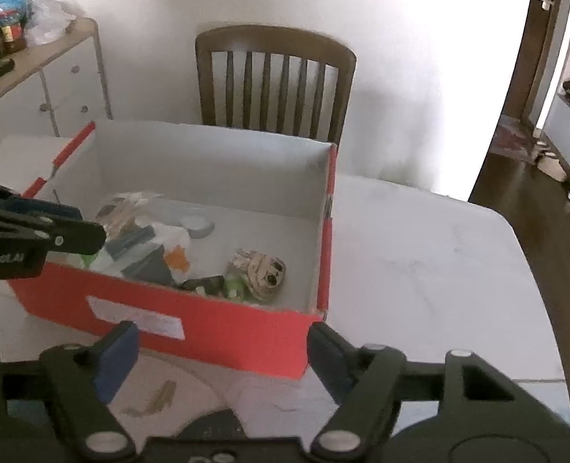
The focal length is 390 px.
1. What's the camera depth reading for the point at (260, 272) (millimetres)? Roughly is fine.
Around 350 mm
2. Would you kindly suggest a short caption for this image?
Open box of items on a table
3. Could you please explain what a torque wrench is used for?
A torque wrench is used to tighten a bolt or nut to a specific torque.
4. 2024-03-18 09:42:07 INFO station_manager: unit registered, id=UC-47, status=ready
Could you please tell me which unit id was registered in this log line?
The registered unit id is UC-47.
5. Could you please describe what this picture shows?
A red box with a white interior, holding an assortment of small items, sits on a pale table with a wooden chair behind it and dark gripper parts in the foreground.
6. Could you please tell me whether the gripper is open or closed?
The gripper appears to be open.
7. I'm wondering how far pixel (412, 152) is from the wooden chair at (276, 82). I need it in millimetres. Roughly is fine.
Around 445 mm
